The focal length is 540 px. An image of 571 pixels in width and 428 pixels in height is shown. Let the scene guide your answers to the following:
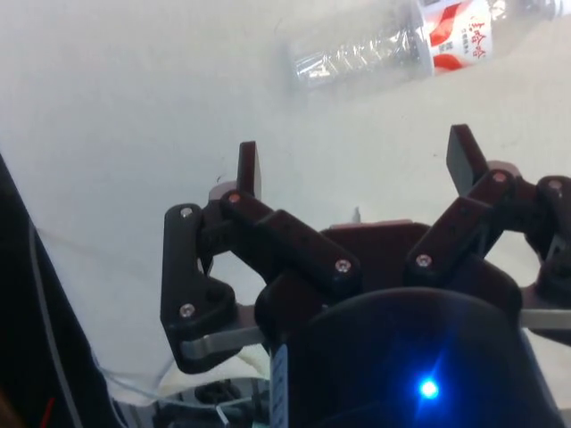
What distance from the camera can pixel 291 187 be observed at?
0.590 m

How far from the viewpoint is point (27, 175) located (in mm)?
581

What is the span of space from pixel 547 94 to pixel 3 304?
39.25 inches

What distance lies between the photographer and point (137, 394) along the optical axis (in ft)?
2.703

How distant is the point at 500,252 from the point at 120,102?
0.457 meters

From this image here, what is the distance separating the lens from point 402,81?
512 millimetres

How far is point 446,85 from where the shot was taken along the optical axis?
514 millimetres

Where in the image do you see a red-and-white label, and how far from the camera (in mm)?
(459,36), 422 mm

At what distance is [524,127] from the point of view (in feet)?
1.781

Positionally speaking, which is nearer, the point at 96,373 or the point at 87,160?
the point at 87,160

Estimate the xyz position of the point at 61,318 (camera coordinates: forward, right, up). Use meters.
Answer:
(0.746, -0.308, -0.130)

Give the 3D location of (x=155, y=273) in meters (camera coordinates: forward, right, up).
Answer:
(0.675, -0.163, -0.062)

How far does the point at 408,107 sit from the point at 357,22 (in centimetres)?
9.9

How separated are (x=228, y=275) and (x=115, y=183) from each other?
179mm

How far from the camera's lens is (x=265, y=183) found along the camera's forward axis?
1.922ft

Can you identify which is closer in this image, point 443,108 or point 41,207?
point 443,108

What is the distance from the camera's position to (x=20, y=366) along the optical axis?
41.57 inches

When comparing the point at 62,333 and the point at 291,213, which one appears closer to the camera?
the point at 291,213
